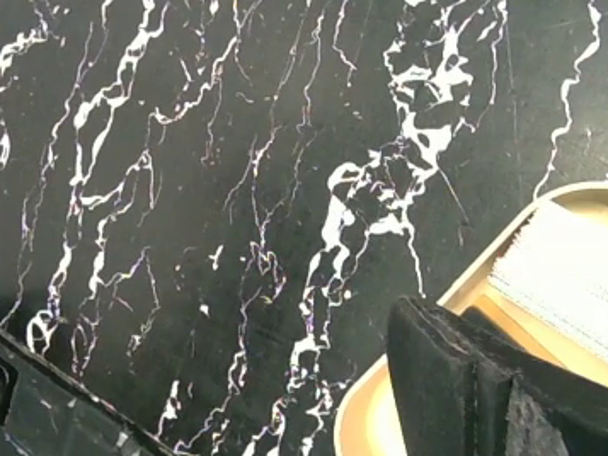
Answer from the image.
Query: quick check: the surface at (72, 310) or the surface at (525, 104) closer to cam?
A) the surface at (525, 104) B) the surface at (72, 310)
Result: A
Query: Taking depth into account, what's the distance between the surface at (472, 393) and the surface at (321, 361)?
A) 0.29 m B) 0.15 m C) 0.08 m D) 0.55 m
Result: A
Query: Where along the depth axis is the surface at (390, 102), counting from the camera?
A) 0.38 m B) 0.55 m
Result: A
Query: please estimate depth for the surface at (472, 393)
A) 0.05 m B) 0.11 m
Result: B
